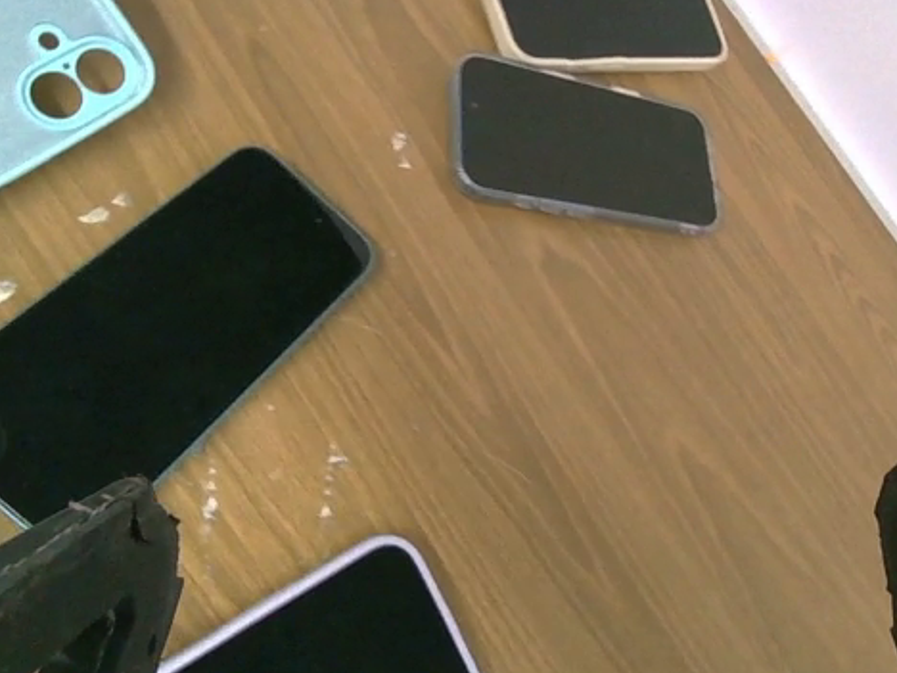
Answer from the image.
the white-rimmed phone at pixel <361, 639> along-axis offset from the jaw tips (metres) = 0.09
the white-rimmed phone at pixel <361, 639> left/right of gripper = left
jaws-to-phone case at pixel <497, 18> translation (metres; positive means left and down and forward) = (+0.01, -0.01, +0.32)
